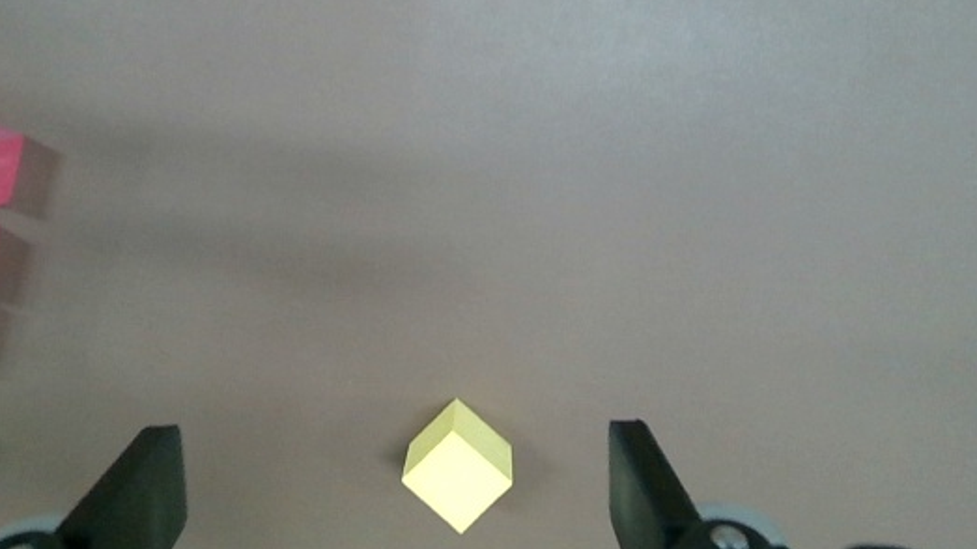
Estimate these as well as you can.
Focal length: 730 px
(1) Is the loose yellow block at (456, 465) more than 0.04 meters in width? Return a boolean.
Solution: True
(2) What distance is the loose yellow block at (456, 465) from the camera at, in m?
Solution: Along the camera's viewing axis, the loose yellow block at (456, 465) is 0.555 meters out.
